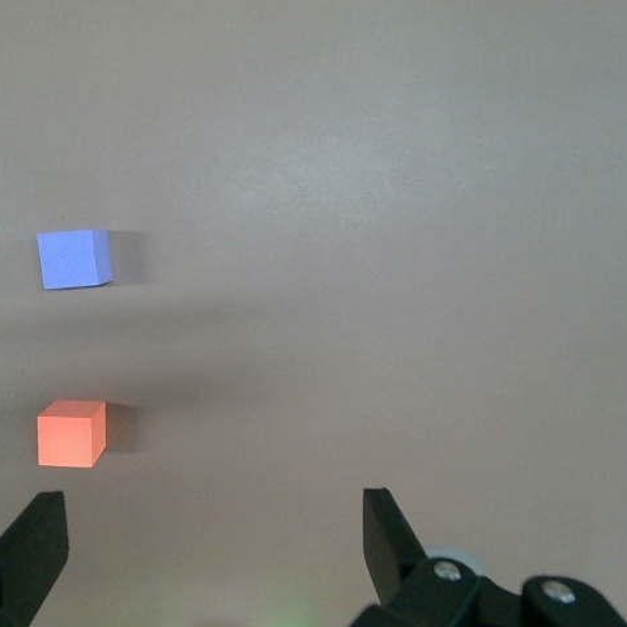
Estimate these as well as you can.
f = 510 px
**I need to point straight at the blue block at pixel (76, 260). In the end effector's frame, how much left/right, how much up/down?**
left: 16.9 cm, up: 7.4 cm

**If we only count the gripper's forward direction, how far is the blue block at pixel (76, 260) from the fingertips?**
38.5 cm

